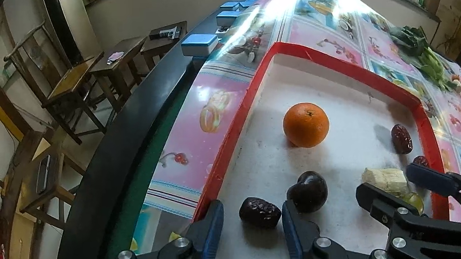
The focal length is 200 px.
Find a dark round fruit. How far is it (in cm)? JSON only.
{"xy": [308, 194], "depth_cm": 12.1}
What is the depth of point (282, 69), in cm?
20.8
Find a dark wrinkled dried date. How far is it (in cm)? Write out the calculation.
Location: (258, 212)
Edges: (255, 226), (265, 200)
Apparent size = √((265 − 255)² + (226 − 200)²) = 28 px
Physical size ≈ 1.8 cm
Depth = focal length × physical size / apparent size = 200 × 1.8 / 28 = 12.9 cm
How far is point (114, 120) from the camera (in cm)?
18.9
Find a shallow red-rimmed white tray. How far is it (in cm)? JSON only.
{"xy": [257, 162], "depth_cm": 15.3}
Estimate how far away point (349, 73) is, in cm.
19.3
